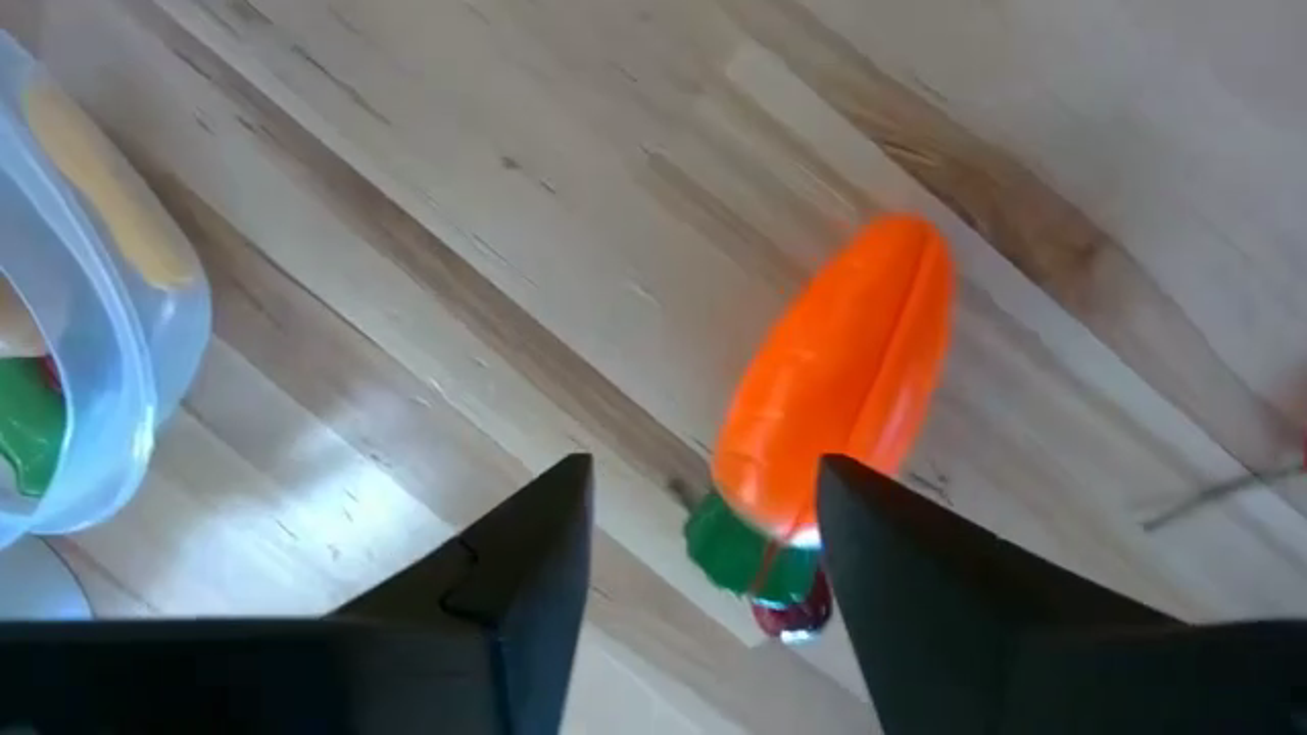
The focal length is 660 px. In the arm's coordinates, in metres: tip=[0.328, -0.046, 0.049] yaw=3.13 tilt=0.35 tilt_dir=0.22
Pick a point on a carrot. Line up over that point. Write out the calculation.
Carrot: pixel (840, 399)
Where the gripper would land: (753, 417)
Gap right in the picture ≈ 0.016 m
Gap up in the picture ≈ 0.006 m
Picture right, in the arm's axes = (cos(yaw), sin(yaw)) = (cos(3.13), sin(3.13)) = (-1.000, 0.012)
Picture up, in the arm's axes = (-sin(yaw), cos(yaw)) = (-0.012, -1.000)
Move = gap right · picture right + gap up · picture up = 0.016 · (-1.000, 0.012) + 0.006 · (-0.012, -1.000) = (-0.016, -0.006) m
Goal = tip + move = (0.328, -0.046) + (-0.016, -0.006) = (0.312, -0.052) m
Length of the move = √((-0.016)² + (-0.006)²) = 0.017 m
Lined up to begin with (within 0.02 m)? 0.017 < 0.02, so yes
